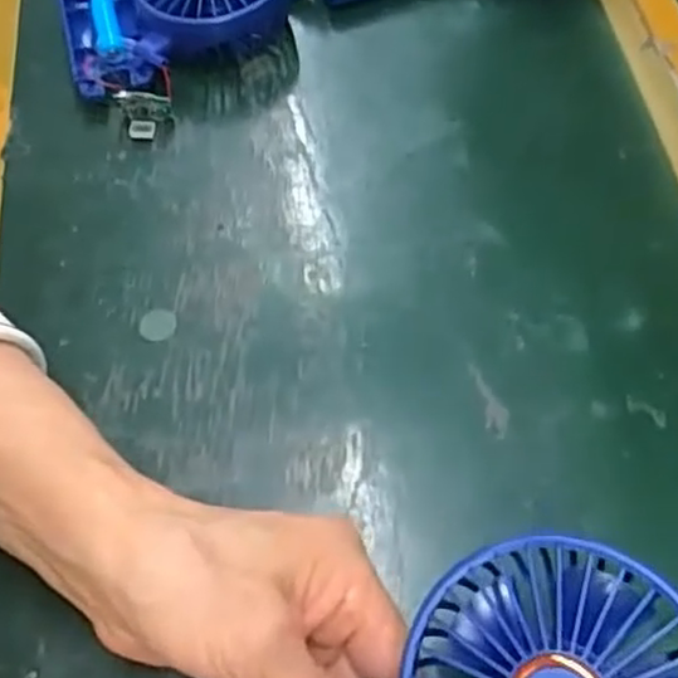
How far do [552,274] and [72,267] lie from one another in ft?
0.76

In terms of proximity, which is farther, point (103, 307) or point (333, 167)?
point (333, 167)

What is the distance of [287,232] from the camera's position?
397mm

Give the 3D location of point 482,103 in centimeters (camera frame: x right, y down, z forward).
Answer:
(7.8, -12.9, 43.5)

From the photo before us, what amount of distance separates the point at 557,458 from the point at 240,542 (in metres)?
0.15

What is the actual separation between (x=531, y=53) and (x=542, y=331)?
0.588 ft

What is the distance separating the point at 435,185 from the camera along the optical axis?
411 mm

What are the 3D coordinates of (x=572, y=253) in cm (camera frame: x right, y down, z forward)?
(11.1, -4.2, 38.6)

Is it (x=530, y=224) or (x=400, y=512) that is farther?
(x=530, y=224)

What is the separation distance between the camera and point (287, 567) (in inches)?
9.83

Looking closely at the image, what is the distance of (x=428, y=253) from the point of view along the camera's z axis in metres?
0.39

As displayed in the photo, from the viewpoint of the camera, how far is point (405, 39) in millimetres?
464

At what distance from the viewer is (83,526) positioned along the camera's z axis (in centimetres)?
25.0

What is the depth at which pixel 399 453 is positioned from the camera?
13.50 inches

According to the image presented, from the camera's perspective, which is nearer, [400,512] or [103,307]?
[400,512]

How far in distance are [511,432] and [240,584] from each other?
0.15m

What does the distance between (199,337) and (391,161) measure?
0.14 meters

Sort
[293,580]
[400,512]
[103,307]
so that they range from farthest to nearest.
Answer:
[103,307], [400,512], [293,580]

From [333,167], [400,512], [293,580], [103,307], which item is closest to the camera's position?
[293,580]

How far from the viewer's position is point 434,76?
17.73 inches

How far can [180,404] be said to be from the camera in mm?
357

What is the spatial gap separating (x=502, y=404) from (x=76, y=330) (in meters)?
0.20

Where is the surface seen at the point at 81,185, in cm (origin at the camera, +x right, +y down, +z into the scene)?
(-13.3, -8.0, 41.3)
